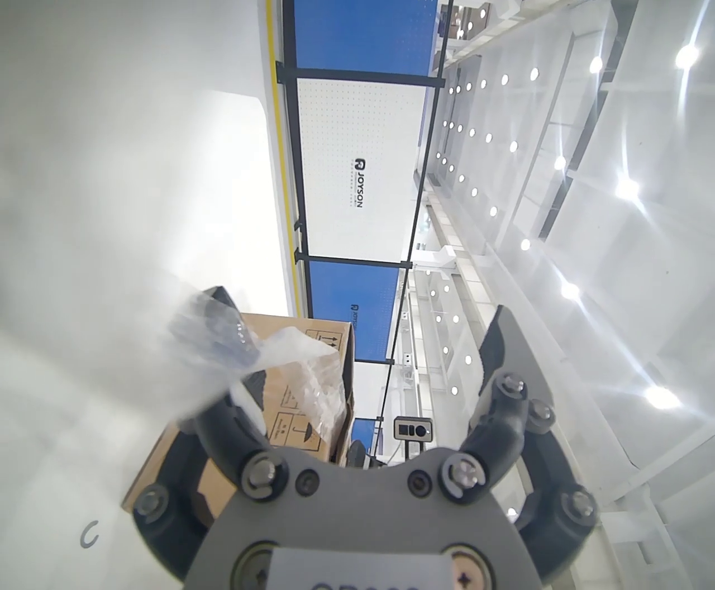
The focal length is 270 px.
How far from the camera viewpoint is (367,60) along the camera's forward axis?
1.748 metres

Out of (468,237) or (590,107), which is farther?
(468,237)

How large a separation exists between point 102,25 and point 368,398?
4.257 meters

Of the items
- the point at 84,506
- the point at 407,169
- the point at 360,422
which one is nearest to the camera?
the point at 84,506

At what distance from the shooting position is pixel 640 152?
427.3 cm

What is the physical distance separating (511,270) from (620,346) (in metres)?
3.511

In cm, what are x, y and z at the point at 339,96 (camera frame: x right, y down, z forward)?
(-18.3, -144.0, 188.6)

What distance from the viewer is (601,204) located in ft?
17.185

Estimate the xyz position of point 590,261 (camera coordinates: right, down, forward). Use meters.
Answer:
(4.867, -0.731, 5.577)

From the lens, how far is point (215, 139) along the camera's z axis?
0.290m

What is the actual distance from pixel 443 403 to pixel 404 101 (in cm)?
770.9

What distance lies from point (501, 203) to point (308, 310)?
24.484ft

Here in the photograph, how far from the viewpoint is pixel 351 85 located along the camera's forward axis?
184.3 centimetres

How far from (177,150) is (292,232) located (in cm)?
237.9

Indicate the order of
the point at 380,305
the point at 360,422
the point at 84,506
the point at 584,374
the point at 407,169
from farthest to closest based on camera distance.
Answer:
the point at 584,374 > the point at 360,422 > the point at 380,305 > the point at 407,169 > the point at 84,506

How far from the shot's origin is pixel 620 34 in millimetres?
4055

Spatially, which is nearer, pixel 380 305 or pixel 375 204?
pixel 375 204

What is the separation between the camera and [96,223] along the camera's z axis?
17.1 cm

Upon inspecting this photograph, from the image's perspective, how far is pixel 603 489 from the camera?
495.0 cm

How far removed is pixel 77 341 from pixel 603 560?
8056mm

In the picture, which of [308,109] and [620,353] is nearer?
[308,109]

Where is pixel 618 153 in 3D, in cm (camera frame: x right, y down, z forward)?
(483.6, -270.3, 470.5)

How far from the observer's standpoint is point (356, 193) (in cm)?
229.8
